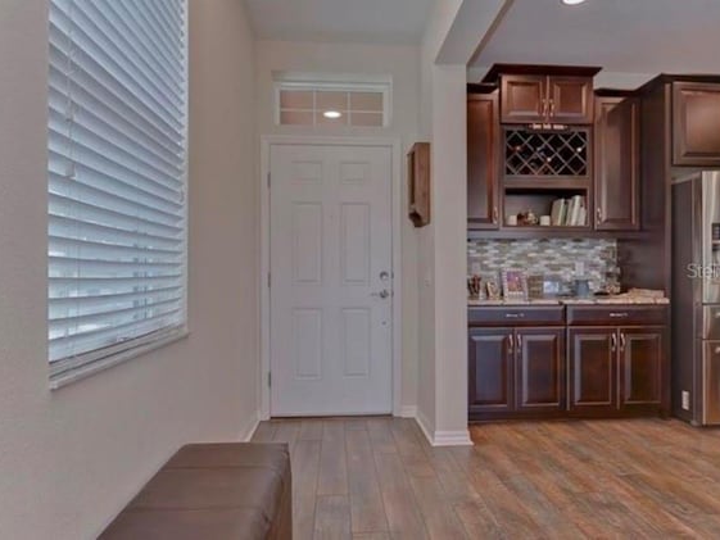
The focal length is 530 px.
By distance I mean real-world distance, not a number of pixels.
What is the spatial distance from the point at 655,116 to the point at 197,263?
11.9 ft

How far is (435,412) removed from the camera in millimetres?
3464

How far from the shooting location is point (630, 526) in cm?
234

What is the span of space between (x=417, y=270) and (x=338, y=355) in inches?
35.7

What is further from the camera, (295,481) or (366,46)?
(366,46)

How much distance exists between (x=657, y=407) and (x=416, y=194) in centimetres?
244

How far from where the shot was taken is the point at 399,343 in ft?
13.6

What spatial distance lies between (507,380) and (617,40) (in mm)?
2589

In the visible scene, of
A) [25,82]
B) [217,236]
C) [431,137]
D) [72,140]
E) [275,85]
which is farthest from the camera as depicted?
[275,85]

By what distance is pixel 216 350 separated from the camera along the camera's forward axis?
106 inches

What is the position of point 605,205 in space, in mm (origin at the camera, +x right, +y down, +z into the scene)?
(1938, -507, 4211)

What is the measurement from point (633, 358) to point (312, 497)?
2.69 metres

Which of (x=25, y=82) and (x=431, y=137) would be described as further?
(x=431, y=137)

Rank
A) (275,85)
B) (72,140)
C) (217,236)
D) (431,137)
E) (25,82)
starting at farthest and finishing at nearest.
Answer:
(275,85) → (431,137) → (217,236) → (72,140) → (25,82)

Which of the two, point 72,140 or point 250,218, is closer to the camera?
point 72,140

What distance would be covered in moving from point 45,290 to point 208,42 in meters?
1.80

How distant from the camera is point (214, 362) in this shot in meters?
2.66

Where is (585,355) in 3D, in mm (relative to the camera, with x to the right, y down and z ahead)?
(1688, 642, 3980)

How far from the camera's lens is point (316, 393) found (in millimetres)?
4139

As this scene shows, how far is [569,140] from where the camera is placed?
13.9 ft

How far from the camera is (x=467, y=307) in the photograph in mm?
3747

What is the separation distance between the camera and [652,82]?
405 centimetres

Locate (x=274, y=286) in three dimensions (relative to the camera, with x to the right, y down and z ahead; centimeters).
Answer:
(-66, 13, 411)
